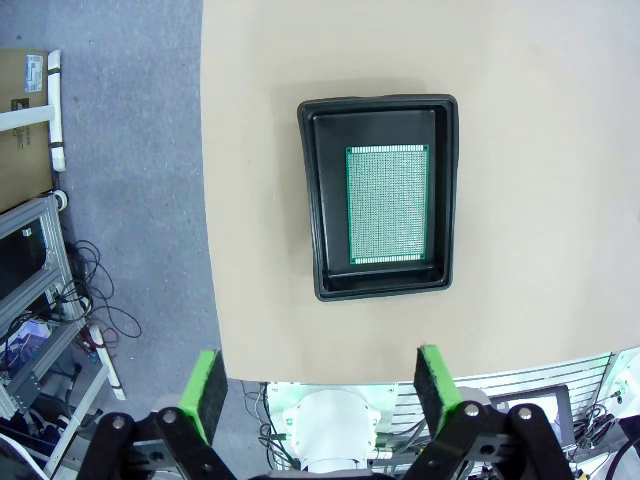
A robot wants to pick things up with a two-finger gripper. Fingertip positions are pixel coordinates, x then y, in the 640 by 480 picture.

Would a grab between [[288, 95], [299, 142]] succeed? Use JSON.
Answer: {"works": false, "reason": "finger_hits_object"}

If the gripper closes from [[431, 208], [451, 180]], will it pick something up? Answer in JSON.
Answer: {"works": false, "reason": "too_narrow"}

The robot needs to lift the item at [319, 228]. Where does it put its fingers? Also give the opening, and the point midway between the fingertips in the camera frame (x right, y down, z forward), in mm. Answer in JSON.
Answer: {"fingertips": [[293, 233], [344, 229]], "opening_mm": 50, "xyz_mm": [-1, -12, 352]}

